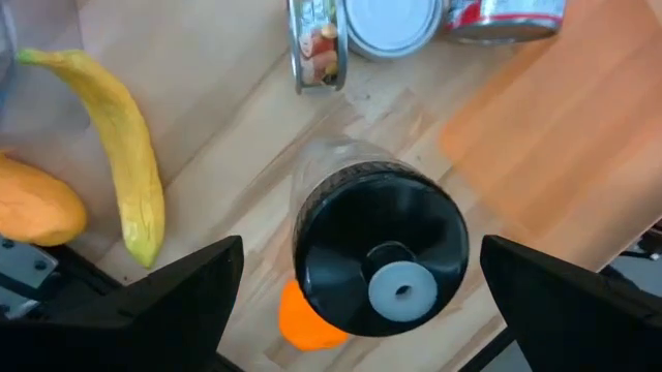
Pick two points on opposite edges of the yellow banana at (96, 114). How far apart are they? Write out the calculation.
Real size ~ 15.6 cm
Endpoints: (60, 51), (164, 232)
Size in pixels = sqrt((164 - 60)**2 + (232 - 51)**2) = 209 px
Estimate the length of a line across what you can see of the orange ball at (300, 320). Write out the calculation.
Real size ~ 6.1 cm
Endpoints: (280, 300), (328, 348)
Size in pixels = sqrt((328 - 280)**2 + (348 - 300)**2) = 68 px
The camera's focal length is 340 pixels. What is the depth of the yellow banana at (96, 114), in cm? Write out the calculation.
Distance = focal length * real size / size in pixels = 340 * 15.6 / 209 = 25.4 cm
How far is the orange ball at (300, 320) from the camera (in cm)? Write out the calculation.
Distance = focal length * real size / size in pixels = 340 * 6.1 / 68 = 30.5 cm
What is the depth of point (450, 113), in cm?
31.9
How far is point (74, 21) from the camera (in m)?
0.275
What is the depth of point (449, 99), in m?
0.317
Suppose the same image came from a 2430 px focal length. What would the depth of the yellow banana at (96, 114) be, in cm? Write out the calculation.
Distance = focal length * real size / size in pixels = 2430 * 15.6 / 209 = 181.4 cm
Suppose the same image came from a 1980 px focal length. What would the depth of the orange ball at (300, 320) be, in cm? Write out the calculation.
Distance = focal length * real size / size in pixels = 1980 * 6.1 / 68 = 177.6 cm
